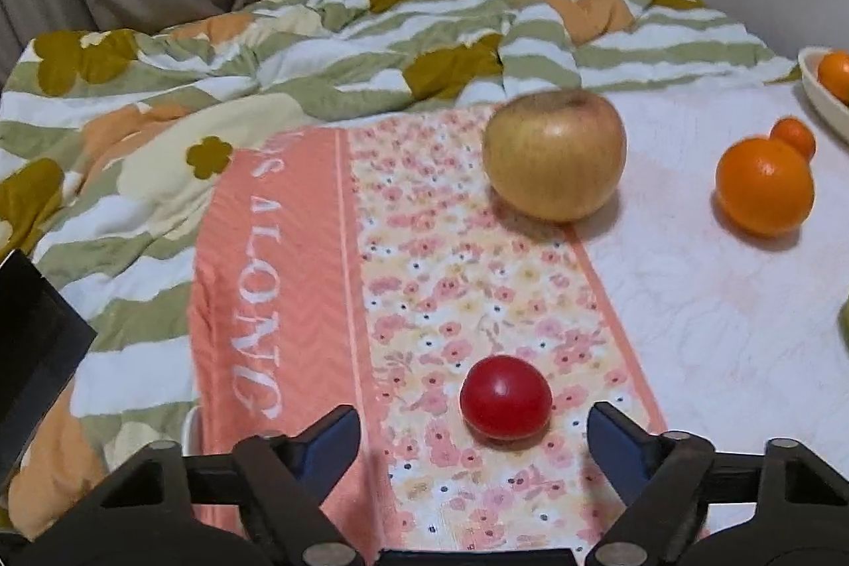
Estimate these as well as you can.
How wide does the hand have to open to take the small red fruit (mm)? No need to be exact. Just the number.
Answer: 35
